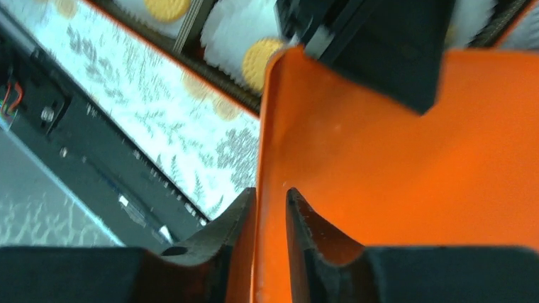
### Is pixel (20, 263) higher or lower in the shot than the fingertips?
Lower

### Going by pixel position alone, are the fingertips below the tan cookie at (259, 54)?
Yes

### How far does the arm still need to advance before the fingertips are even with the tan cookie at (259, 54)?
Approximately 6.6 inches

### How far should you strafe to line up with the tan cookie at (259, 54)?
Left: 0.4 inches

